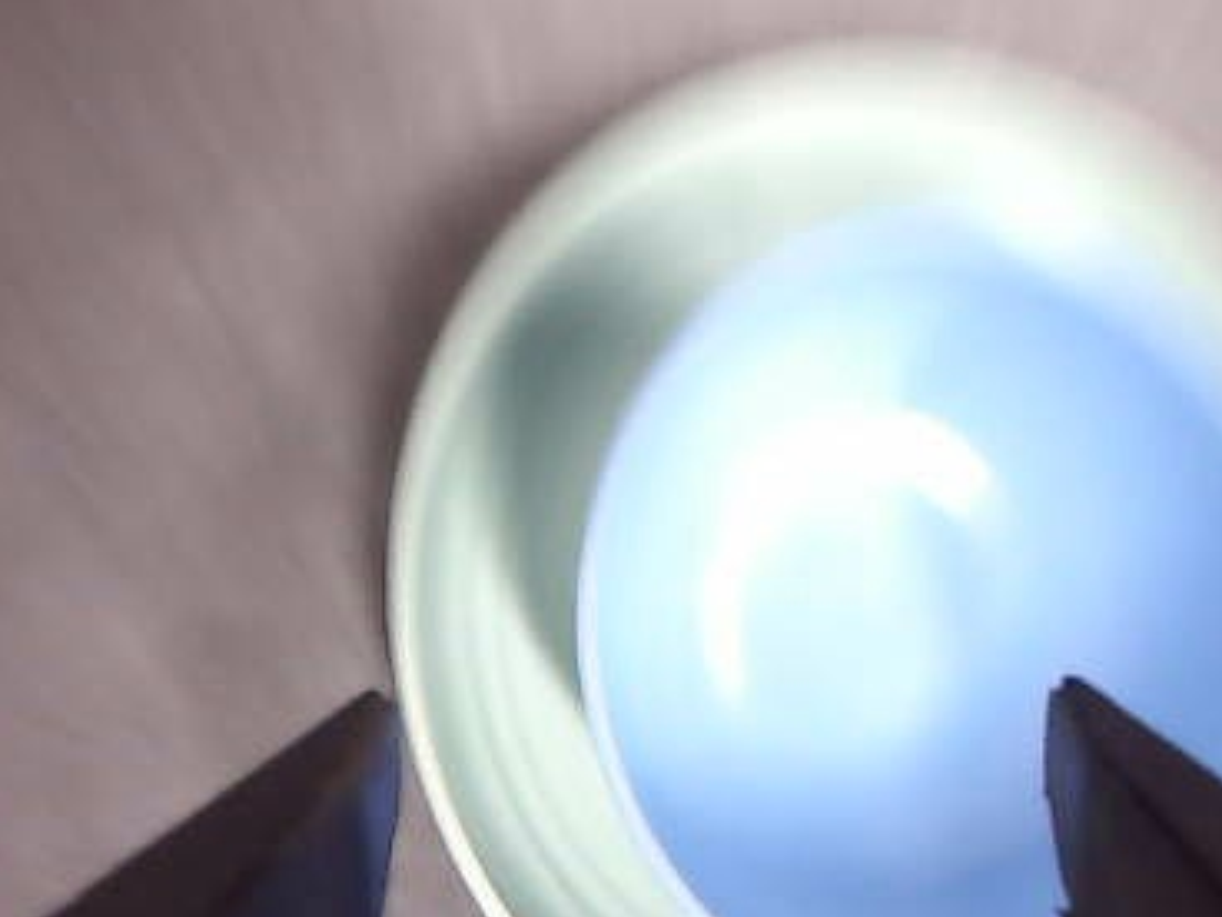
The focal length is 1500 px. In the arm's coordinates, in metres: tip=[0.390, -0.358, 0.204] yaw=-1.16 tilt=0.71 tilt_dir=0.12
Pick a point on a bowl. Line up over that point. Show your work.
Bowl: pixel (938, 603)
Spot straight below the gripper: (526, 805)
Offset right in the picture ≈ 0.085 m
Offset up in the picture ≈ 0.040 m
Picture right, in the arm's axes = (cos(yaw), sin(yaw)) = (cos(-1.16), sin(-1.16)) = (0.399, -0.917)
Picture up, in the arm's axes = (-sin(yaw), cos(yaw)) = (0.917, 0.399)
Move = offset right × picture right + offset up × picture up = 0.085 × (0.399, -0.917) + 0.040 × (0.917, 0.399) = (0.071, -0.062) m
Goal = tip + move = (0.390, -0.358) + (0.071, -0.062) = (0.461, -0.420) m
Length of the move = √(0.071² + (-0.062)²) = 0.094 m
Lined up already (within 0.02 m)? 0.094 ≥ 0.02, so no
